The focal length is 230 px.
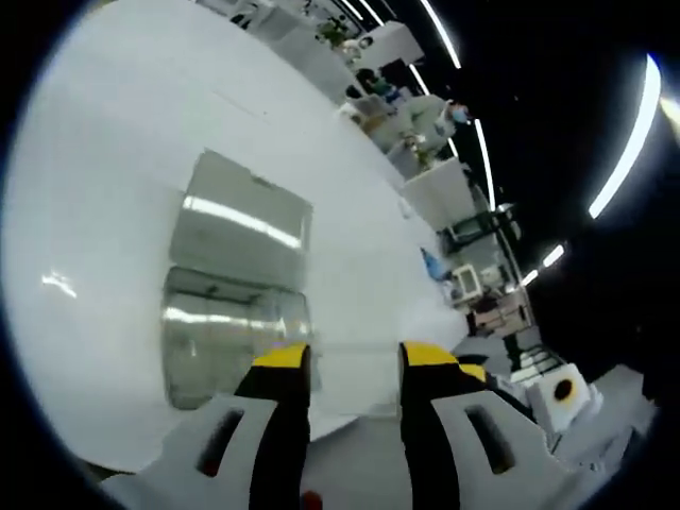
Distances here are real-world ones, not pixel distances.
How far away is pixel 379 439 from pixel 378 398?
0.362ft

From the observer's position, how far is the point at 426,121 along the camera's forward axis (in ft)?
4.50

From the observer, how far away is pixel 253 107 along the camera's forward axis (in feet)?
1.32

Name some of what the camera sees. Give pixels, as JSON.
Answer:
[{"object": "table", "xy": [106, 138]}]

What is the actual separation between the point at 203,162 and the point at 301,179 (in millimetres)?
281

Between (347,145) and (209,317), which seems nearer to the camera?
(209,317)

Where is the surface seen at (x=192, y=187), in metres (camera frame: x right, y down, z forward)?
(-0.149, -0.057, 0.173)

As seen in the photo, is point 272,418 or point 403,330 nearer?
point 272,418

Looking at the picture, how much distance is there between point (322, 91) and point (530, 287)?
567.6 centimetres

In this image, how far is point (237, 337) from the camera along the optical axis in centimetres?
21.1

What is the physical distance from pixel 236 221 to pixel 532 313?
6143 mm

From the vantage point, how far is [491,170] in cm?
423.5

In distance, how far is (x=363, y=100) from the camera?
244.2 centimetres

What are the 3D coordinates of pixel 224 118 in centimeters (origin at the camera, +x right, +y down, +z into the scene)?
(-22.6, -23.5, 31.7)

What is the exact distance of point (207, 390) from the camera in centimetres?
15.3

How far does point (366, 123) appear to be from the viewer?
2.80 metres

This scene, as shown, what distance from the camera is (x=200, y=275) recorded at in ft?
0.56

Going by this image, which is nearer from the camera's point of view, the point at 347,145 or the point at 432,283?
the point at 347,145
